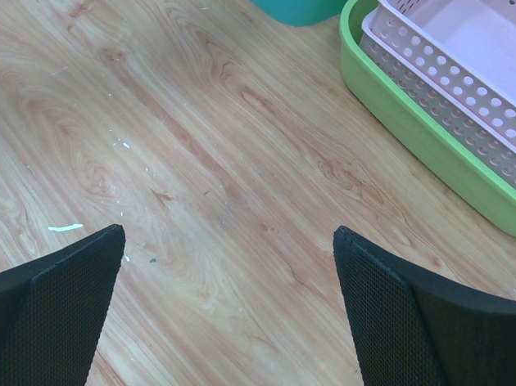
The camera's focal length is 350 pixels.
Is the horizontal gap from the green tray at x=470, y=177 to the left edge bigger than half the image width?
yes
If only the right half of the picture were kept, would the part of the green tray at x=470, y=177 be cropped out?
no
